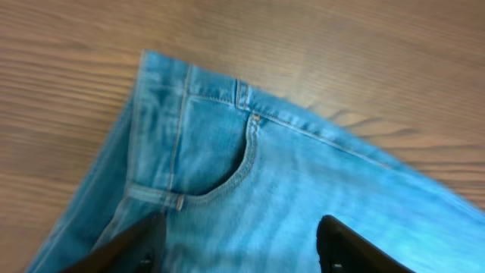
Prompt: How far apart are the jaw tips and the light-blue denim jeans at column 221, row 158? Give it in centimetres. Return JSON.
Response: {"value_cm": 13.2}

